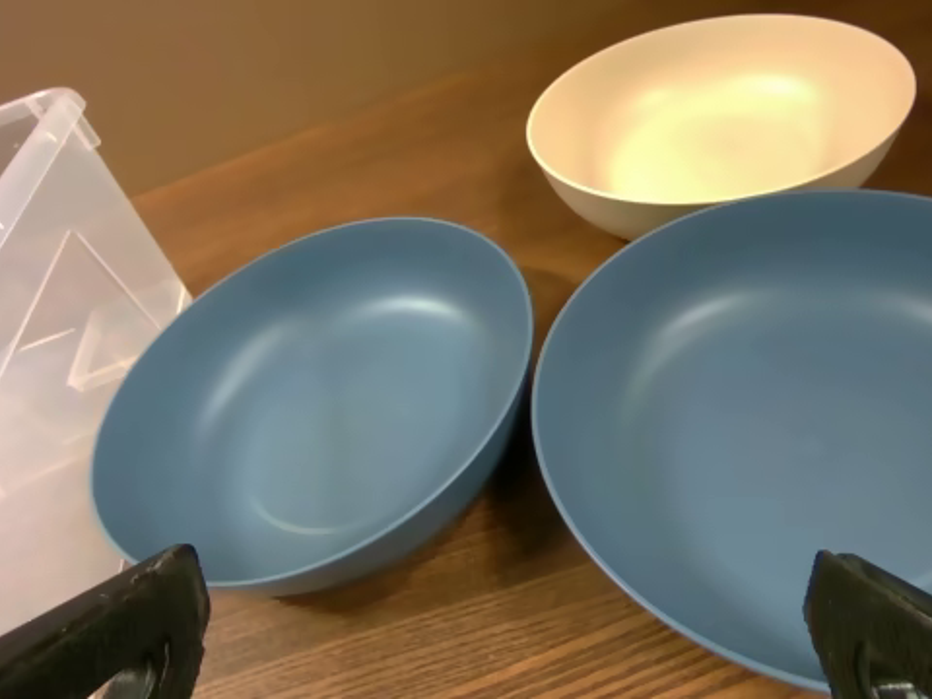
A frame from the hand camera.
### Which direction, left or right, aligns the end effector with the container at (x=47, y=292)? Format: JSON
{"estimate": "left"}

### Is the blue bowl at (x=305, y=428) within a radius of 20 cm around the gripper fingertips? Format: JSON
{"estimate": false}

